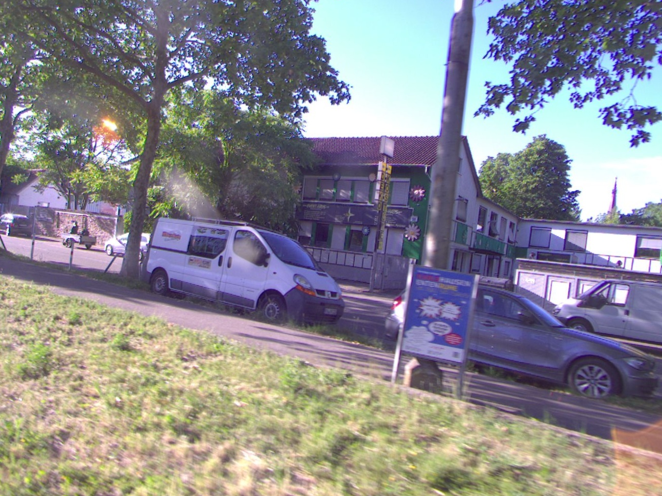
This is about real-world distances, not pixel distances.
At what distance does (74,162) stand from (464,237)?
28.7 metres

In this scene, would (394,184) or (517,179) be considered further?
(517,179)

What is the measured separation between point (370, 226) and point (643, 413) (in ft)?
79.1

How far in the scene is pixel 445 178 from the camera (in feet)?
16.9

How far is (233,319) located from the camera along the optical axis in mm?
9402

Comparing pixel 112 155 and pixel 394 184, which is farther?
pixel 112 155

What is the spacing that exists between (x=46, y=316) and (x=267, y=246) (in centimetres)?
464

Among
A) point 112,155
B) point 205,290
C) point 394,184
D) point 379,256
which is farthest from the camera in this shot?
point 112,155

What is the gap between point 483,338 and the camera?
808 cm

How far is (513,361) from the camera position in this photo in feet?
25.6

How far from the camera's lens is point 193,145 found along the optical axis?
29560 millimetres

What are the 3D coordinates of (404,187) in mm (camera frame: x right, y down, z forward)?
(4172, -3329, 29343)

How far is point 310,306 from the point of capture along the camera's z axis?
32.3ft

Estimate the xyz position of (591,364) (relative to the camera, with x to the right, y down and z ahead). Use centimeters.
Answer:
(365, 158, 728)

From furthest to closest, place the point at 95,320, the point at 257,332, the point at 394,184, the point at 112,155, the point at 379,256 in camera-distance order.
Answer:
the point at 112,155
the point at 394,184
the point at 379,256
the point at 257,332
the point at 95,320

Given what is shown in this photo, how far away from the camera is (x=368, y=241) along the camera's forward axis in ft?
99.5

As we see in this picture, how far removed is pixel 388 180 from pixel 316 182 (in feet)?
29.1

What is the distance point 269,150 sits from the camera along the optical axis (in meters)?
28.1

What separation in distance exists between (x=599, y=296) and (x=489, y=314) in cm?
828

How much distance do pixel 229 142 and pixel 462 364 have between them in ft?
77.5

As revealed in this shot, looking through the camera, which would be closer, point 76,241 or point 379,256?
point 379,256

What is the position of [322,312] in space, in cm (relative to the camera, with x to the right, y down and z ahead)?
(-18, 124, 1011)

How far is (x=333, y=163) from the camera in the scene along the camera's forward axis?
31.4m
